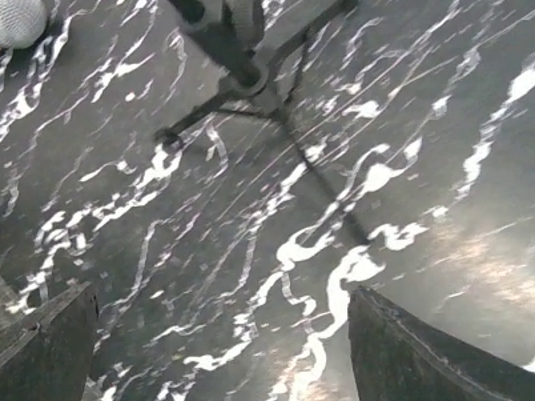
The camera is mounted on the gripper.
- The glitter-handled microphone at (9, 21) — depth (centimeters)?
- 43.7 centimeters.
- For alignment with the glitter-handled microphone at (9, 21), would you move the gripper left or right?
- Left.
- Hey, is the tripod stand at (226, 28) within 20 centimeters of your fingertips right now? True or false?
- True.
